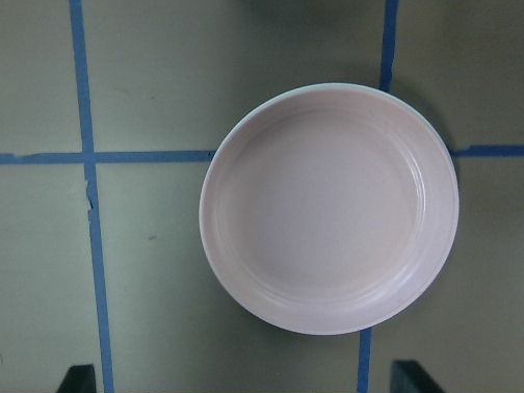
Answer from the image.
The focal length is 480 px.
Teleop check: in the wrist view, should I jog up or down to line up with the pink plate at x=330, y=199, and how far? Roughly 3.2 cm up.
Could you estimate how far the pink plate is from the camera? 39.5 cm, roughly.
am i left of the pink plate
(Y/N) Y.
